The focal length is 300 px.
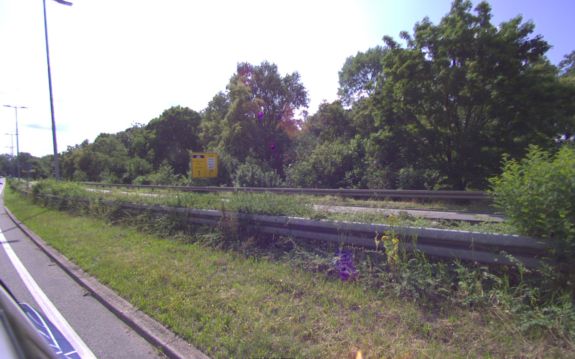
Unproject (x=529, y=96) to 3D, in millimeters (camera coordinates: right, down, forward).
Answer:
(9872, -3193, 11945)

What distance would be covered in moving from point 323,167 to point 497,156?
10.2m

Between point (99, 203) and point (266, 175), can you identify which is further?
point (266, 175)

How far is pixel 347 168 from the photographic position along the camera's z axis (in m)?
21.1

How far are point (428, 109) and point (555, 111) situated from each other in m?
5.46

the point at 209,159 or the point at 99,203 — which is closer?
the point at 99,203

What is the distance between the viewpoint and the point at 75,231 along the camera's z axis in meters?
7.99

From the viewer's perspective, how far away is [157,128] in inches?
2628

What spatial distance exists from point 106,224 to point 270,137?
2908cm

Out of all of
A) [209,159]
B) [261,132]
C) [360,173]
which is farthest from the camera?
[261,132]

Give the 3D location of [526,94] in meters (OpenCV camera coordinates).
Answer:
(9.76, -3.28, 11.99)

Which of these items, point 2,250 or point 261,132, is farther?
point 261,132

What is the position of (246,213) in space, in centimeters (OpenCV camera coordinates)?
(-63, 59, 513)

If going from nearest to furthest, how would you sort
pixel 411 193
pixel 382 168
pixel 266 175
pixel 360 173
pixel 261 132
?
pixel 411 193 < pixel 382 168 < pixel 360 173 < pixel 266 175 < pixel 261 132

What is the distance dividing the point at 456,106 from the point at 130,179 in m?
47.9

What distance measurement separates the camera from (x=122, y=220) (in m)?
8.41

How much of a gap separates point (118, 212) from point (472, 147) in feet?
50.8

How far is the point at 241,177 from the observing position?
2656 centimetres

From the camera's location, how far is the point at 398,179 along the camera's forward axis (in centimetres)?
1622

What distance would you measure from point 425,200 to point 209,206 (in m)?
10.9

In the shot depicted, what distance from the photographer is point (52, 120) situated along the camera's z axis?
1475 centimetres

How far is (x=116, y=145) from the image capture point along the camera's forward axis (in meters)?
76.8

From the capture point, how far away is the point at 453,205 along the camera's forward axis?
1330 cm
